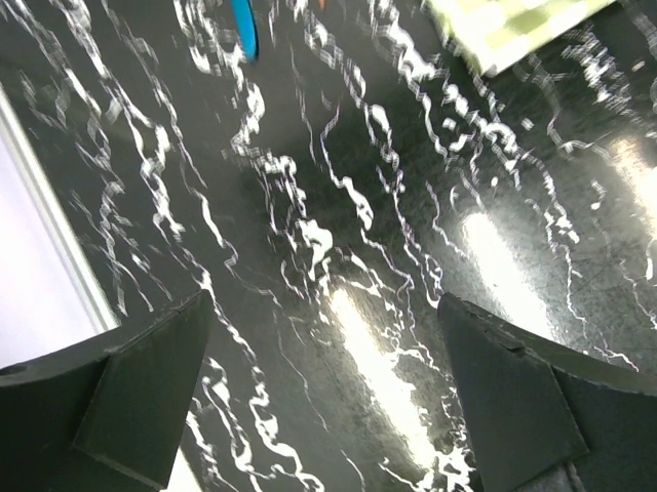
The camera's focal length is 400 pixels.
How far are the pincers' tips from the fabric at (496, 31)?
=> Approx. 0.316 metres.
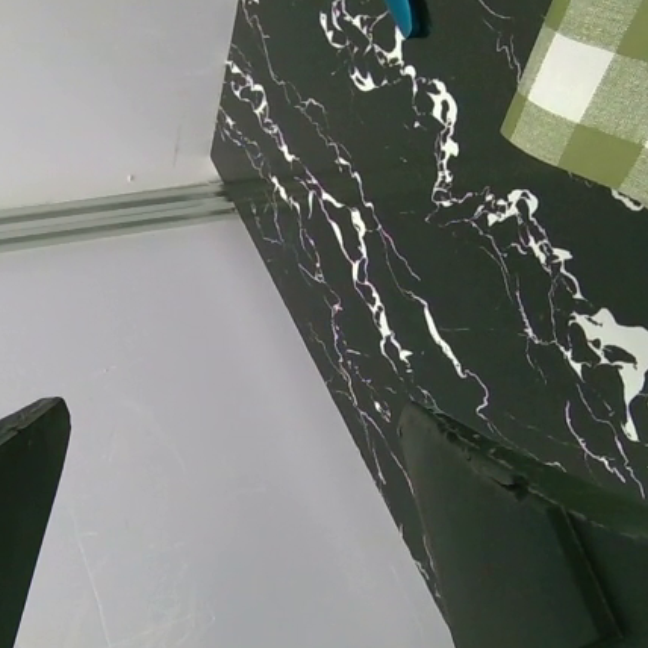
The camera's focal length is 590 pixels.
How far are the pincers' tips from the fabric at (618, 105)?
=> Approx. 0.187 metres.
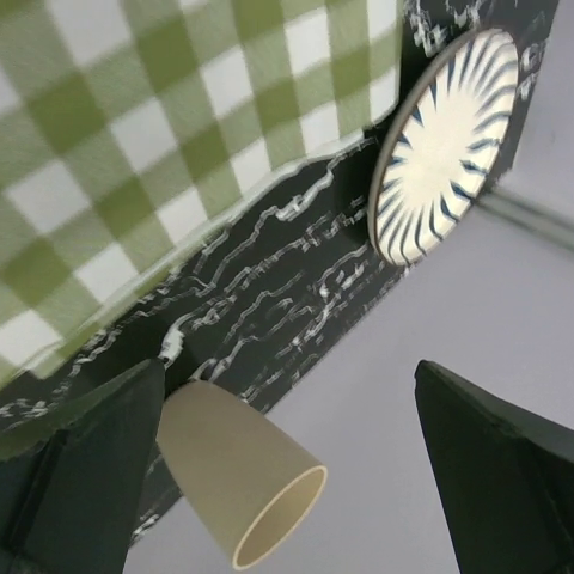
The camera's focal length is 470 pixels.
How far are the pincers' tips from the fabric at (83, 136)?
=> Approx. 0.123 metres.
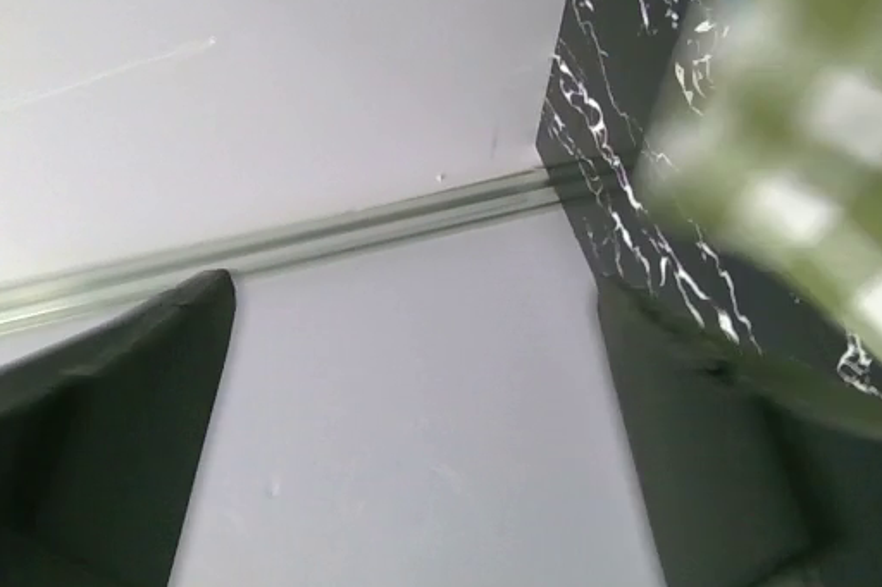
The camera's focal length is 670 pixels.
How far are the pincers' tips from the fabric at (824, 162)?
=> Approx. 0.191 metres.
